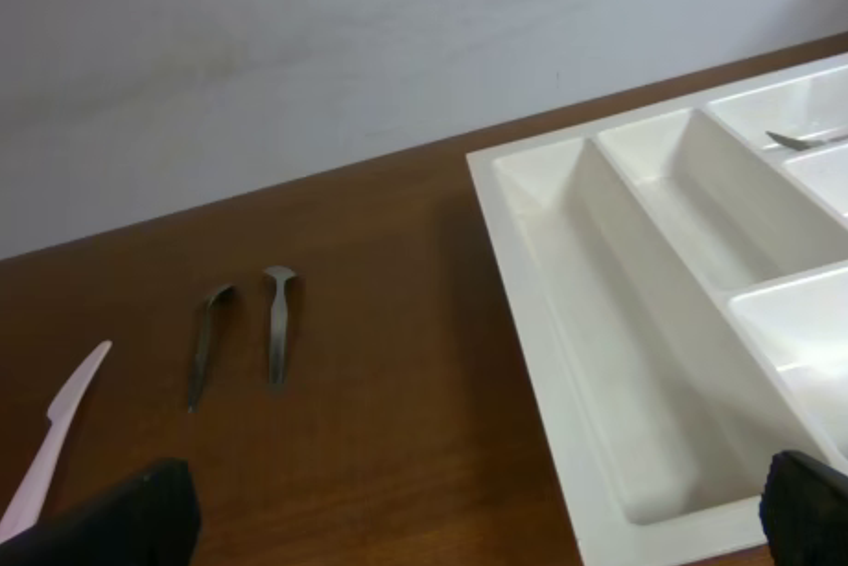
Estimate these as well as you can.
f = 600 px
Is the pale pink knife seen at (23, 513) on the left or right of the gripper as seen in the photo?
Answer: left
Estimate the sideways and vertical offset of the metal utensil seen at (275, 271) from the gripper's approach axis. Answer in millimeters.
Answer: left: 167 millimeters and down: 135 millimeters
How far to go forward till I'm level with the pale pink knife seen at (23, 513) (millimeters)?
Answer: 166 millimeters
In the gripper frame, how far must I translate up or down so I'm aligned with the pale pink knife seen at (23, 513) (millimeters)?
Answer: down: 193 millimeters
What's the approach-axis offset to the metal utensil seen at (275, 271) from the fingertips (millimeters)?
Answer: 356 millimeters
